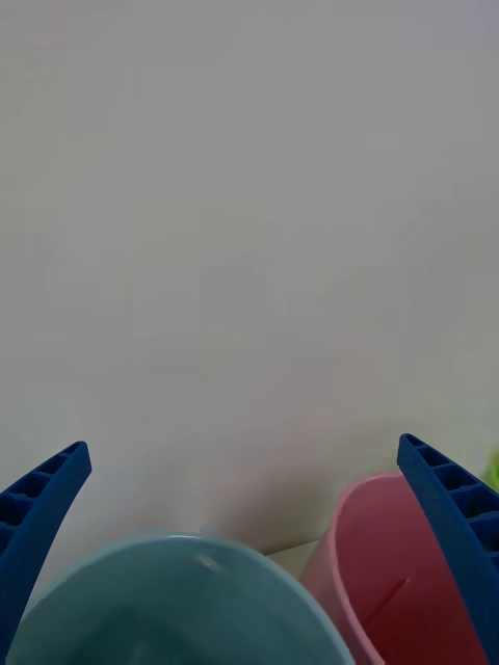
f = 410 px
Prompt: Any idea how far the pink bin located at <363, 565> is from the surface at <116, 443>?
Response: About 213 millimeters apart.

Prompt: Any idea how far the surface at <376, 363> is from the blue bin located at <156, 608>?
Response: About 242 millimeters apart.

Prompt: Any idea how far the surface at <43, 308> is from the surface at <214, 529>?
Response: About 237 millimeters apart.

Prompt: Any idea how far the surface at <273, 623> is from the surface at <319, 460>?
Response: About 169 millimeters apart.

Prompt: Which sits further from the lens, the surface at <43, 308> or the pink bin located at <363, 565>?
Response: The pink bin located at <363, 565> is further.

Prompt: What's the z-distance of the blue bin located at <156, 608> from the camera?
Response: Looks like 232 millimeters.

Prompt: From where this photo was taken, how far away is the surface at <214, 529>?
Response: Depth: 355 millimeters.

